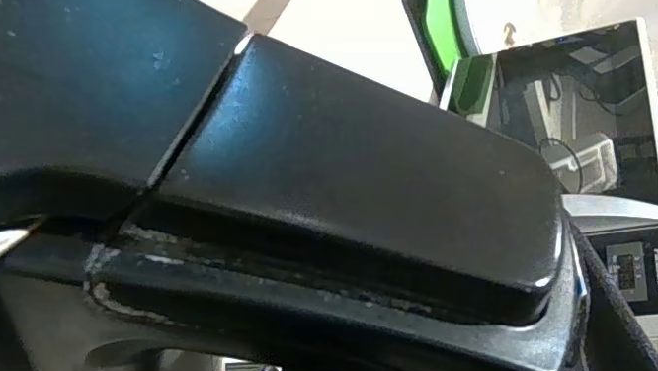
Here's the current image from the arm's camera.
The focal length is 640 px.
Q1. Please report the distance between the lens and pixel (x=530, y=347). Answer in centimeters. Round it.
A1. 7 cm.

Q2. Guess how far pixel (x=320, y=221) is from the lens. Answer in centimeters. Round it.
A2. 7 cm.

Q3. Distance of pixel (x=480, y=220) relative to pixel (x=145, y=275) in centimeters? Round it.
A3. 4 cm.

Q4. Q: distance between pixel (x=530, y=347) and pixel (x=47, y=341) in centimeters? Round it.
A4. 5 cm.

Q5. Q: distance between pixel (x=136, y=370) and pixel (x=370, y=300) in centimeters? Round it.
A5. 3 cm.

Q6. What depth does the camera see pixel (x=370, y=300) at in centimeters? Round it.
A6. 7 cm.

